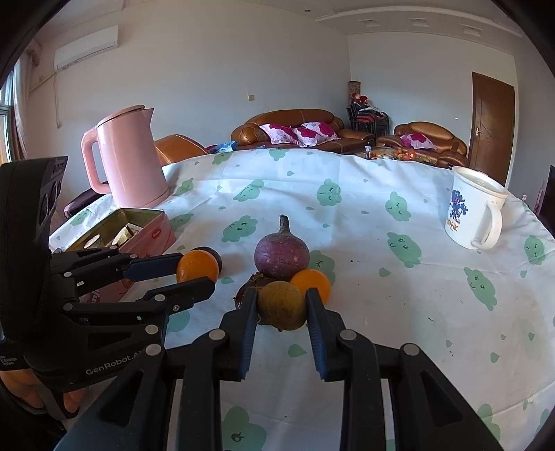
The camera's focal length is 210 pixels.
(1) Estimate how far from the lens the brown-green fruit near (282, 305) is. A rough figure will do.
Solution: 4 inches
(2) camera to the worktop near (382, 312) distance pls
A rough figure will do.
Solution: 6 inches
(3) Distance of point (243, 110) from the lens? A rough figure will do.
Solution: 98 inches
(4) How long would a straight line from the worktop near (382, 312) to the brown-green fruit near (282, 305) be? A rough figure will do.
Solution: 4 inches
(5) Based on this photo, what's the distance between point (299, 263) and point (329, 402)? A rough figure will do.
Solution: 5 inches
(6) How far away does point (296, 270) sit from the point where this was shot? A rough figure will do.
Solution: 7 inches
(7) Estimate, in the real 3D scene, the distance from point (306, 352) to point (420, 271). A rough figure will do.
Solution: 6 inches
